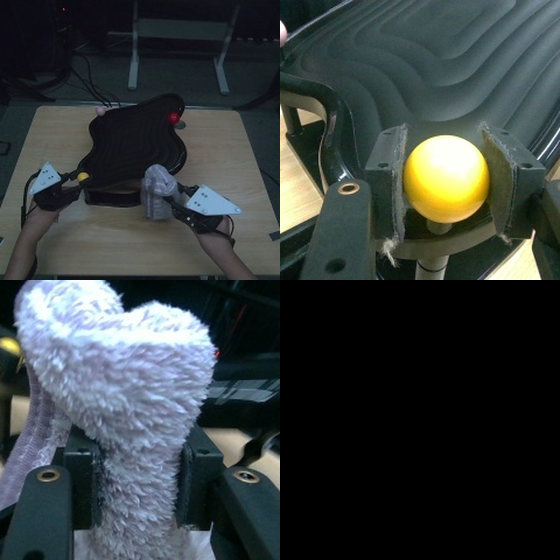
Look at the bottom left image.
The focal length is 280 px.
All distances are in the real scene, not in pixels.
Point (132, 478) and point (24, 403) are 39 cm apart.
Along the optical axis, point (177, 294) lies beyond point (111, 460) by 128 cm.
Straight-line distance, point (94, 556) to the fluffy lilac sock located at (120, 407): 5 cm.
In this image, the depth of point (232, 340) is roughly 200 cm.
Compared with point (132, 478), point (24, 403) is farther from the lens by 34 cm.
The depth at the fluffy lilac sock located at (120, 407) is 8 cm.
